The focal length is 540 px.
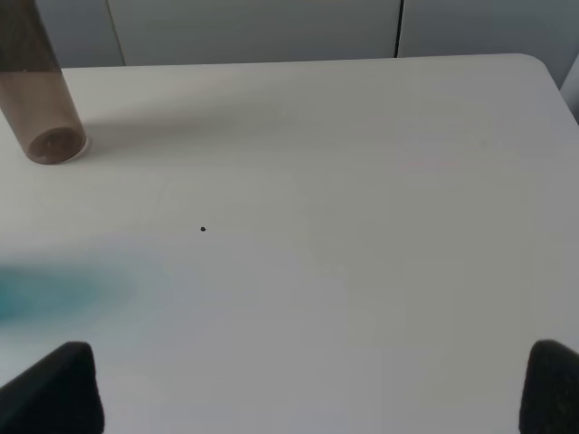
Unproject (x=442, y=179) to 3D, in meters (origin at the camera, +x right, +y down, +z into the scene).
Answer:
(0.147, -0.039, 0.518)

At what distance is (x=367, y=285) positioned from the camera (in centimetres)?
44.1

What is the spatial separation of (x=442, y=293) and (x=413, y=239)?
0.191 ft

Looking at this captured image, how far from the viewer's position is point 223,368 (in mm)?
396

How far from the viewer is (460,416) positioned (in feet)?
1.20

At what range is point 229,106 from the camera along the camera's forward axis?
1.995 feet

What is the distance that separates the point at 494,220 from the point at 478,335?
0.398 ft

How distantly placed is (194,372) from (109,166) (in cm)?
25.2

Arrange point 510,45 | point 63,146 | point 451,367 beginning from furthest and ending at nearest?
point 510,45 → point 63,146 → point 451,367

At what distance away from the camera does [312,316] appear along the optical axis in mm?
424

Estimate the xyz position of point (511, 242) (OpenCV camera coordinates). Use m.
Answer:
(0.189, 0.019, 0.464)

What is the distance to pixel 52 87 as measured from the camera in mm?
513

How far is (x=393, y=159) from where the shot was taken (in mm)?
539

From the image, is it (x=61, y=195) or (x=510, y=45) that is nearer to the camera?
(x=61, y=195)

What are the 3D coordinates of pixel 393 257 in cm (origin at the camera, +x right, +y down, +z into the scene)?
(8.9, 3.1, 45.9)

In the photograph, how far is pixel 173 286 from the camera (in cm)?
44.8

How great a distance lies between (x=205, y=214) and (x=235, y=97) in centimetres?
18.1

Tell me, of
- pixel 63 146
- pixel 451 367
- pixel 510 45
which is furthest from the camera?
pixel 510 45

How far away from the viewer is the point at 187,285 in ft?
1.47

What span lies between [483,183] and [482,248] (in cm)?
7.8

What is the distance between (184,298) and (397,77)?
1.195 ft

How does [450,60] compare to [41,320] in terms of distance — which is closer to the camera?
[41,320]
